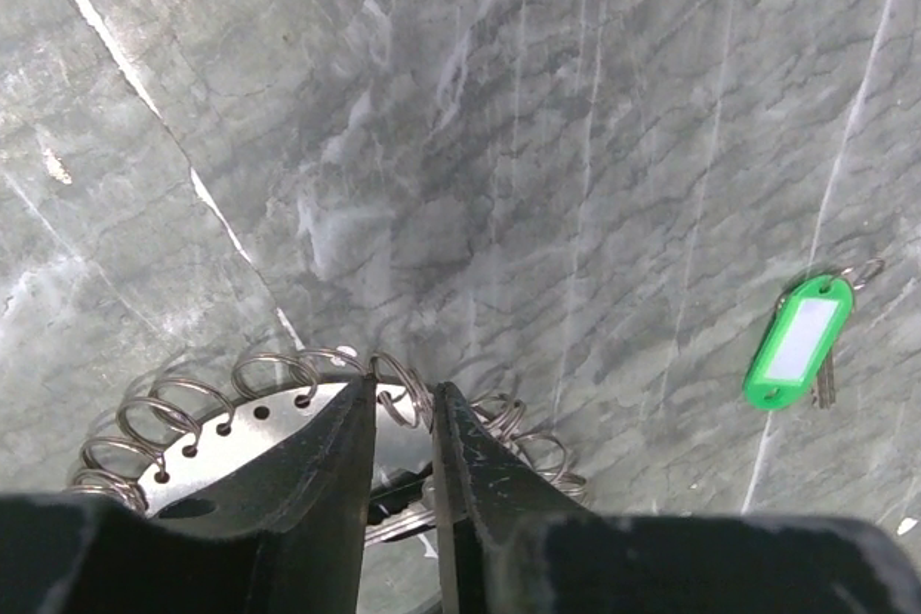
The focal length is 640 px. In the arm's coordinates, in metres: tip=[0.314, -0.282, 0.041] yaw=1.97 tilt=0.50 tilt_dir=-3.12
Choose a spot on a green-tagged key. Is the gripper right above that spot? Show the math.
Green-tagged key: at (816, 307)
Where the gripper would land: (386, 336)
Error right in the picture ≈ 0.129 m
Error up in the picture ≈ 0.003 m
Picture right, in the arm's axes = (cos(yaw), sin(yaw)) = (cos(1.97), sin(1.97)) = (-0.389, 0.921)
Picture up, in the arm's axes = (-sin(yaw), cos(yaw)) = (-0.921, -0.389)
Move = error right · picture right + error up · picture up = 0.129 · (-0.389, 0.921) + 0.003 · (-0.921, -0.389) = (-0.053, 0.118) m
Target = tip + move = (0.314, -0.282) + (-0.053, 0.118) = (0.261, -0.164) m
Distance to move = √((-0.053)² + 0.118²) = 0.129 m
Lined up (within 0.02 m)? 0.129 ≥ 0.02, so no
